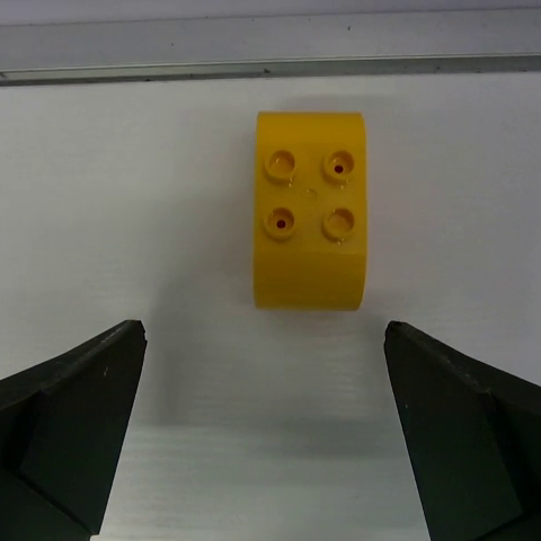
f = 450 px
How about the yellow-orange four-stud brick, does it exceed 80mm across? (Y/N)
N

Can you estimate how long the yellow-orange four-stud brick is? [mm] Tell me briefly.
About 59mm, I think.

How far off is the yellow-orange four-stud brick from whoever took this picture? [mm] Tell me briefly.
Depth: 126mm.

